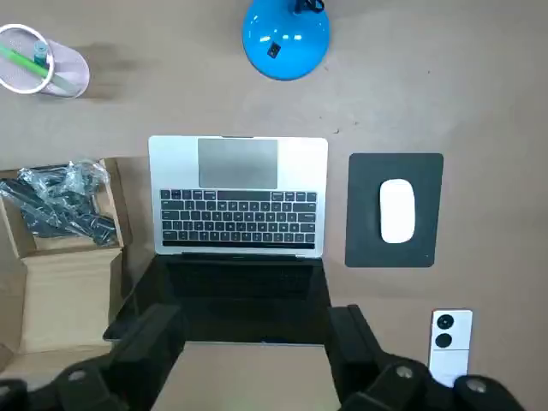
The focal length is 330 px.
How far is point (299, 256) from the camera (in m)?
0.60
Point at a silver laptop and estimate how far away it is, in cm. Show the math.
Location: (231, 194)
Endpoints: (151, 195), (324, 198)
Size in pixels = √((324 − 151)² + (198 − 195)²) = 173 px
True size ≈ 30.5 cm
Distance from the camera = focal length × true size / size in pixels = 330 × 30.5 / 173 = 58.2 cm
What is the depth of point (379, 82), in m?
0.54
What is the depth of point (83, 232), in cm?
57.7
